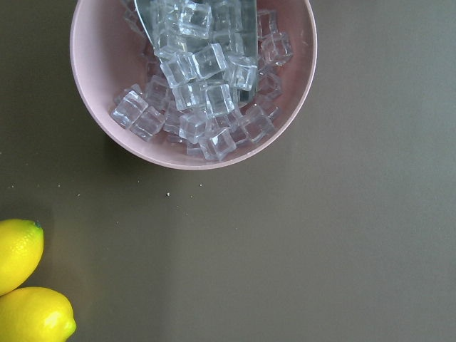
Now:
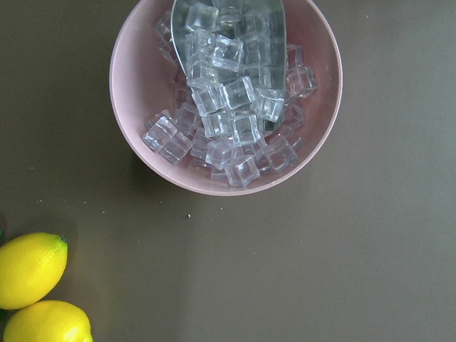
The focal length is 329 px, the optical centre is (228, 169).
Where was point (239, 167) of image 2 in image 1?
[214, 139]
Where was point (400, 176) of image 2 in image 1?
[380, 144]
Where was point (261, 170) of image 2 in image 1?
[237, 143]
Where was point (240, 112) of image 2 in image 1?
[213, 83]
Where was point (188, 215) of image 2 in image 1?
[167, 193]
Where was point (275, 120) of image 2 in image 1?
[249, 88]
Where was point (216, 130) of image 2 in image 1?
[188, 102]
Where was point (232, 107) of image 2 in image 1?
[203, 76]
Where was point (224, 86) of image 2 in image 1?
[194, 55]
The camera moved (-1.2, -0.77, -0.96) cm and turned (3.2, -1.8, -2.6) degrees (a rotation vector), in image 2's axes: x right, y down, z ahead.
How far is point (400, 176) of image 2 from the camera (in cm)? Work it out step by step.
Same point in image 1: (380, 144)
Lens distortion: small
With the camera's turn undone = (380, 144) rotated by (-3.2, 1.8, 2.6) degrees = (393, 169)
Disparity in x = 393 − 400 = -7 px, too small to triangulate
Estimated depth ≈ 37.4 cm
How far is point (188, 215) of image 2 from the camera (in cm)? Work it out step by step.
Same point in image 1: (167, 193)
Lens distortion: small
With the camera's turn undone = (167, 193) rotated by (-3.2, 1.8, 2.6) degrees = (176, 209)
Disparity in x = 176 − 188 = -12 px
Pixels from centre = 176 − 228 = -52 px
Depth = (focal length × move right − pixels from centre × move ahead) / disparity = (329 × (-1.2) − (-52) × (-0.96)) / (-12) = (-394.8 − 49.92) / (-12) = -444.72 / (-12) = 37.1 cm
